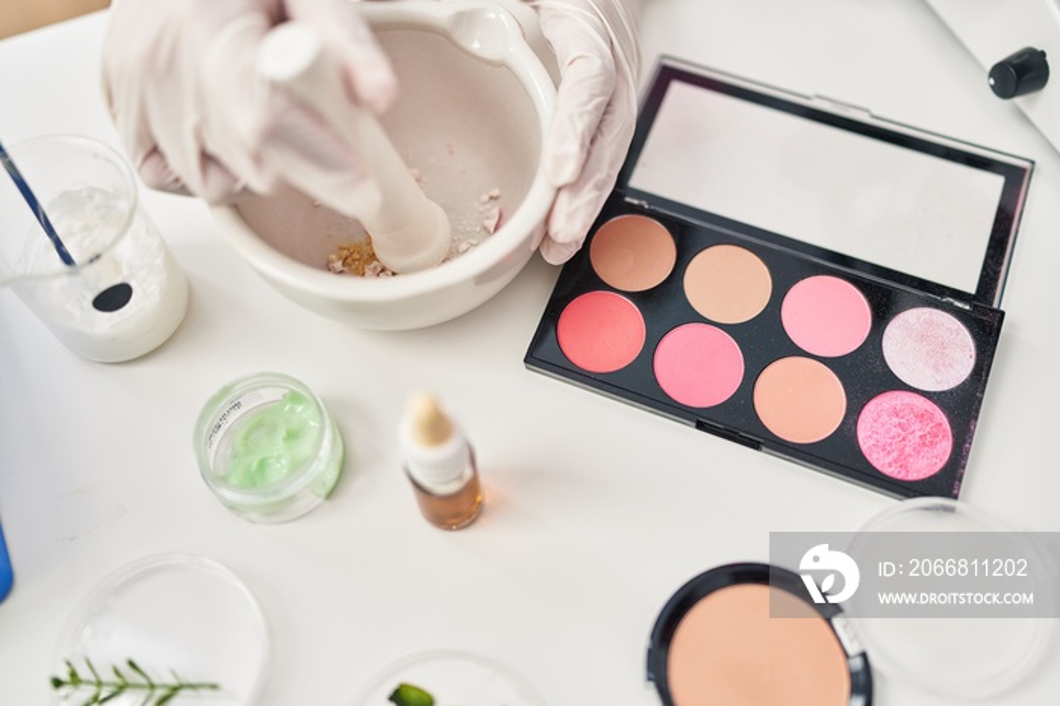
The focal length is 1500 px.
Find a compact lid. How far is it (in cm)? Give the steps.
Pixel: (827, 182)
Edges: (639, 124), (1012, 237)
Apparent size = sqrt((1012 - 639)^2 + (237 - 124)^2) = 390 px
Actual size: about 17.8 cm
Distance = focal length * actual size / apparent size = 1500 * 17.8 / 390 = 68.5 cm
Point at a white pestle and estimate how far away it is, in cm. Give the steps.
Pixel: (394, 184)
Edges: (276, 26), (433, 265)
Apparent size = sqrt((433 - 276)^2 + (265 - 26)^2) = 286 px
Actual size: about 10.8 cm
Distance = focal length * actual size / apparent size = 1500 * 10.8 / 286 = 56.6 cm
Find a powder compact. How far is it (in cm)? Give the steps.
Pixel: (794, 282)
Edges: (594, 232), (998, 332)
Apparent size = sqrt((998 - 594)^2 + (332 - 232)^2) = 416 px
Actual size: about 18.2 cm
Distance = focal length * actual size / apparent size = 1500 * 18.2 / 416 = 65.6 cm
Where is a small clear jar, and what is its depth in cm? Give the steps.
Pixel: (268, 447)
Edges: (220, 390), (317, 505)
Apparent size = sqrt((317 - 220)^2 + (505 - 390)^2) = 150 px
Actual size: about 6.3 cm
Distance = focal length * actual size / apparent size = 1500 * 6.3 / 150 = 63.0 cm
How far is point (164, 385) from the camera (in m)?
0.652
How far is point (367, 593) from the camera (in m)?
0.608
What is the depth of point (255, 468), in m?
0.625
